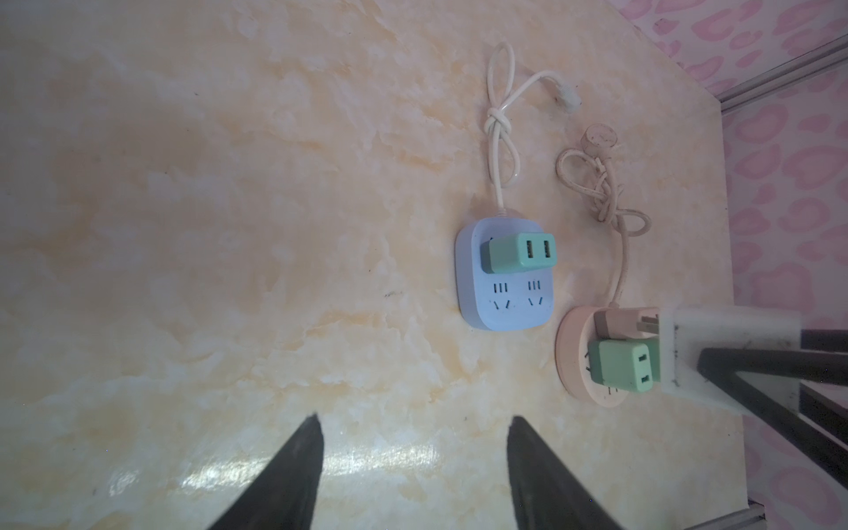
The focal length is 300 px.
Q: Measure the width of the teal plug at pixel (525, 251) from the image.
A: approximately 2.7 centimetres
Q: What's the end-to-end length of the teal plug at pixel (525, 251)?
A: approximately 5.8 centimetres
